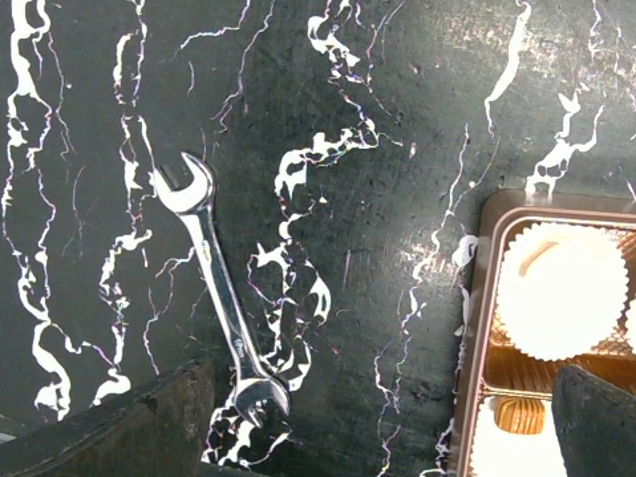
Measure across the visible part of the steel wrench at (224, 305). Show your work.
Real span ≈ 15.2 cm
Edge pixels: (184, 189), (264, 419)
Span in pixels = √((264 − 184)² + (419 − 189)²) = 244 px
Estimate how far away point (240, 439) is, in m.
0.382
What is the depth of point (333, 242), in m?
0.331
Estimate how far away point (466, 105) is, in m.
0.302
